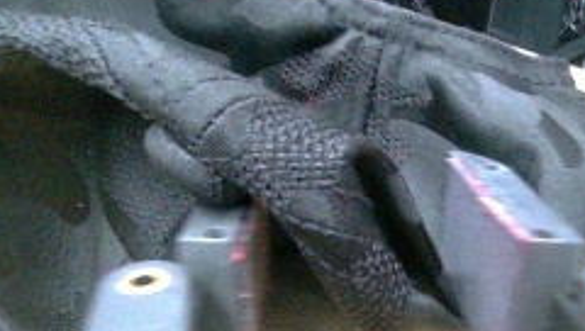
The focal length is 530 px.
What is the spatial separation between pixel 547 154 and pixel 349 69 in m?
0.050

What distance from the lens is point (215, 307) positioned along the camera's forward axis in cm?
8.1

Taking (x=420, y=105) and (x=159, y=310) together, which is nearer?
(x=159, y=310)

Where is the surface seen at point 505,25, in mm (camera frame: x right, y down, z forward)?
(626, -410, 1533)

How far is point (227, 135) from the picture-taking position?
94 mm

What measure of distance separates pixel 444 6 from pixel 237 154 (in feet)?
5.194

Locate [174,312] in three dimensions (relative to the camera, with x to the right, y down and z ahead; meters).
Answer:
(-0.015, 0.018, 0.066)

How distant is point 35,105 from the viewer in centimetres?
12.7

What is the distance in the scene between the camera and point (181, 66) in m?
0.104

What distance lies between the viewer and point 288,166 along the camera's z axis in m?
0.090

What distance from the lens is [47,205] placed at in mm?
145

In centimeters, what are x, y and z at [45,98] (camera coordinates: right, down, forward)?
(-5.7, -1.5, 12.5)

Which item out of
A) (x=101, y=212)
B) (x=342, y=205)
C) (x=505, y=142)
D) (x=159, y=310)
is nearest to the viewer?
(x=159, y=310)

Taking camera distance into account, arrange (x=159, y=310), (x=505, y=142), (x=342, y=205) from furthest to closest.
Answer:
(x=505, y=142) > (x=342, y=205) > (x=159, y=310)

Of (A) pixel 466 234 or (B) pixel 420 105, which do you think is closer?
(A) pixel 466 234

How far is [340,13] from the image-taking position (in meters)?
0.139

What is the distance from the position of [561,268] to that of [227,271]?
4.9 cm

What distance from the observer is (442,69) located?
0.426 ft

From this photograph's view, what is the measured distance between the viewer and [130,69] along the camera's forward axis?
0.101 meters

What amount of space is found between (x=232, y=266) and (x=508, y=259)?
1.66 inches

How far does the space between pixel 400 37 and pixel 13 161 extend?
0.105m

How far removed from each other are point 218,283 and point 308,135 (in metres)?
0.030

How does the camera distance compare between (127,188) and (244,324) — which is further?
(127,188)
